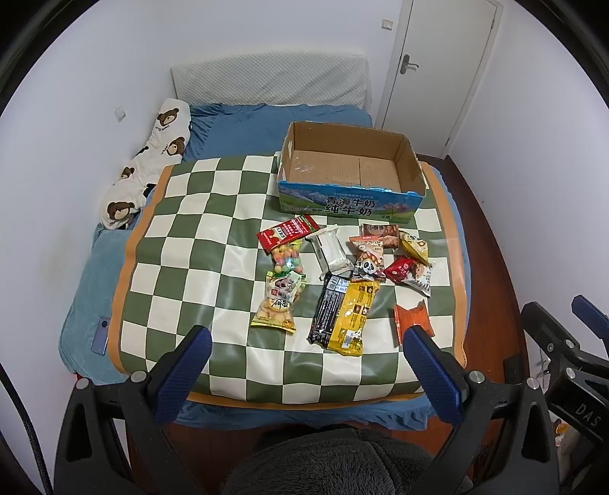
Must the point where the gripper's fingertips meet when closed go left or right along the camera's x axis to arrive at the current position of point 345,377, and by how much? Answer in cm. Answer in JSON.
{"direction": "right", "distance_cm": 8.3}

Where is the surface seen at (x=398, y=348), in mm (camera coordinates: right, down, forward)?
(197, 192, 438)

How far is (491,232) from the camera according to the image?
153.7 centimetres

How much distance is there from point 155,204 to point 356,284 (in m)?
0.55

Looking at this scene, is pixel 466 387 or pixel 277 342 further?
pixel 277 342

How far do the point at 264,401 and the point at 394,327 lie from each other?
31.6 cm

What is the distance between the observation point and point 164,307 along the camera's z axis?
422 millimetres

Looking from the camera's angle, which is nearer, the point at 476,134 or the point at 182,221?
the point at 182,221

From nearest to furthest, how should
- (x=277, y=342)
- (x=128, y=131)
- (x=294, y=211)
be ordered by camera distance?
1. (x=277, y=342)
2. (x=294, y=211)
3. (x=128, y=131)

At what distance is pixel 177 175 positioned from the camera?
0.57 m

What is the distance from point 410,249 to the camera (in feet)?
1.59

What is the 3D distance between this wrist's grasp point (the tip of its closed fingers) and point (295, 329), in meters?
0.33

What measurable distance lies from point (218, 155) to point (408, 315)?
4.022 ft

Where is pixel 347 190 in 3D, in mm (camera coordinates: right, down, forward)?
(91, -141, 476)

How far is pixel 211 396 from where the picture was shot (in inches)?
16.00

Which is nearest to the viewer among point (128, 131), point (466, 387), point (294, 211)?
point (466, 387)

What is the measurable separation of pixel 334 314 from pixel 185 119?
5.028 ft

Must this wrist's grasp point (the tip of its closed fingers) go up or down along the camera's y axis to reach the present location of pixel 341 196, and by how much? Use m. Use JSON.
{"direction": "up", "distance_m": 0.167}

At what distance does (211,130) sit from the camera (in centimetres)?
131.0

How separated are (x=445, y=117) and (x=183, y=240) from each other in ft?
7.59

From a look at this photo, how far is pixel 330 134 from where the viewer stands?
1.941 ft

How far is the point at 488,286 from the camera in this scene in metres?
1.32

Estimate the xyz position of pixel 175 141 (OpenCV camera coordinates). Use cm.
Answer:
(-76.0, -68.3, 110.9)

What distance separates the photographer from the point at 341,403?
46.9 centimetres

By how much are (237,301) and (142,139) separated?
132.3 cm

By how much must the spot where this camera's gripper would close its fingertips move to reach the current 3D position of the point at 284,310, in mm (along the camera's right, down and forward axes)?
(-39, 69, 319)

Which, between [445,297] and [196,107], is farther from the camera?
[196,107]
